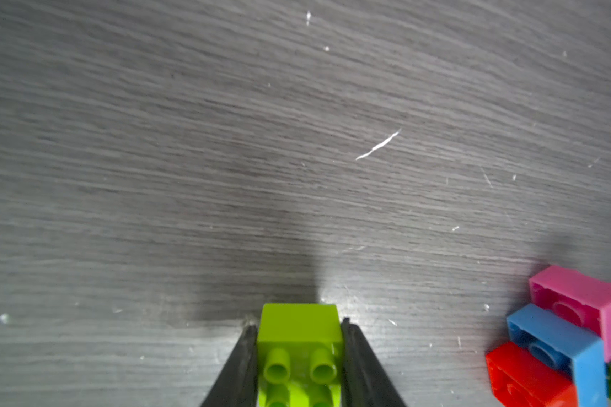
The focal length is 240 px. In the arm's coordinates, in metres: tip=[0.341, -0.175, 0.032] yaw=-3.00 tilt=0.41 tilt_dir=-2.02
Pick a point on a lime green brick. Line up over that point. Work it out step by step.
Lime green brick: pixel (299, 335)
Spot straight below the gripper: (295, 341)
Error right in the picture ≈ -0.001 m
Error up in the picture ≈ 0.009 m
Picture right, in the arm's axes = (cos(yaw), sin(yaw)) = (cos(-3.00), sin(-3.00)) = (-0.990, -0.141)
Picture up, in the arm's axes = (-sin(yaw), cos(yaw)) = (0.141, -0.990)
Move = error right × picture right + error up × picture up = -0.001 × (-0.990, -0.141) + 0.009 × (0.141, -0.990) = (0.002, -0.009) m
New position = tip + move = (0.341, -0.175) + (0.002, -0.009) = (0.343, -0.184) m
Distance to move = √(0.002² + (-0.009)²) = 0.009 m
Lined up already (within 0.02 m)? 0.009 < 0.02, so yes
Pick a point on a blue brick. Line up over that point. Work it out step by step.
Blue brick: pixel (566, 347)
Spot straight below the gripper: (295, 341)
Error right in the picture ≈ 0.130 m
Error up in the picture ≈ -0.016 m
Picture right, in the arm's axes = (cos(yaw), sin(yaw)) = (cos(-3.00), sin(-3.00)) = (-0.990, -0.141)
Picture up, in the arm's axes = (-sin(yaw), cos(yaw)) = (0.141, -0.990)
Move = error right × picture right + error up × picture up = 0.130 × (-0.990, -0.141) + (-0.016) × (0.141, -0.990) = (-0.131, -0.002) m
New position = tip + move = (0.341, -0.175) + (-0.131, -0.002) = (0.210, -0.177) m
Distance to move = √((-0.131)² + (-0.002)²) = 0.131 m
Lined up already (within 0.02 m)? 0.131 ≥ 0.02, so no
